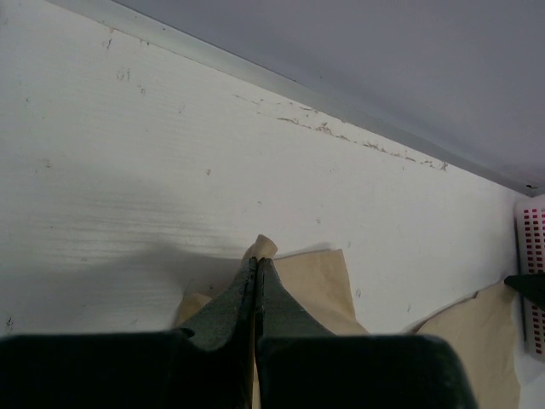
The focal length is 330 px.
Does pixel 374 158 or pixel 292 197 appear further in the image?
pixel 374 158

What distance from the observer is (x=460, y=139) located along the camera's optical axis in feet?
1.46

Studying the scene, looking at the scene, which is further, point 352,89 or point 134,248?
point 352,89

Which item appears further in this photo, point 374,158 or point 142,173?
point 374,158

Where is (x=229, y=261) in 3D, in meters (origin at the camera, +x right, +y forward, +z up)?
(-0.032, 0.222, -0.036)

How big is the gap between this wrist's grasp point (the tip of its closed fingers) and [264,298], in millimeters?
52

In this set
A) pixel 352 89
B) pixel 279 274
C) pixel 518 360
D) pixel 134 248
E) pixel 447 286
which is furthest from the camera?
pixel 518 360

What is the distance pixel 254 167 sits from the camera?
0.24 meters

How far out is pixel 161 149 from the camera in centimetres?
19.9

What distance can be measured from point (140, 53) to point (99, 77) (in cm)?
3.1

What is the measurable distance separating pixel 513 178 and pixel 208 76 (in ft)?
2.10

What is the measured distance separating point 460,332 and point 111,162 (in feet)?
1.45

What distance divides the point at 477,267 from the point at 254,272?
46.8cm

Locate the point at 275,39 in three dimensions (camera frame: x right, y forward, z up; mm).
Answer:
(-2, 239, 122)

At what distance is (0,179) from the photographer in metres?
0.15

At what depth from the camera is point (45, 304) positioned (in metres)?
0.16

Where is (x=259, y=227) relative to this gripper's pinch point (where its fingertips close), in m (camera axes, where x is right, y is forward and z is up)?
(-0.005, 0.092, 0.010)

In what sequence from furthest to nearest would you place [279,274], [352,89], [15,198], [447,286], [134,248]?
[447,286]
[352,89]
[279,274]
[134,248]
[15,198]

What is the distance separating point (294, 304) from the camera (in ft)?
0.31

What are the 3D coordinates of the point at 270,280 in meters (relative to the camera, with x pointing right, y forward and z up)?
(-0.003, 0.113, -0.025)

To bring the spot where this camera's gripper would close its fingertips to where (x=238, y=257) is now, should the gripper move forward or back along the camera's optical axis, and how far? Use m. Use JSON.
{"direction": "forward", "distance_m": 0.079}

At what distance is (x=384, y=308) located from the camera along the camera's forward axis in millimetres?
328

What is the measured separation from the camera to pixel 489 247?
51.4 centimetres

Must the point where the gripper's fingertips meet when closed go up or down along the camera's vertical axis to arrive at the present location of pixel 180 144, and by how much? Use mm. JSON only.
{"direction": "up", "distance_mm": 64}

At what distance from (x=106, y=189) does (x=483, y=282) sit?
51.8cm

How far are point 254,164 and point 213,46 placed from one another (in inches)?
3.54

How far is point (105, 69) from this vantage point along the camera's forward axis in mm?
183
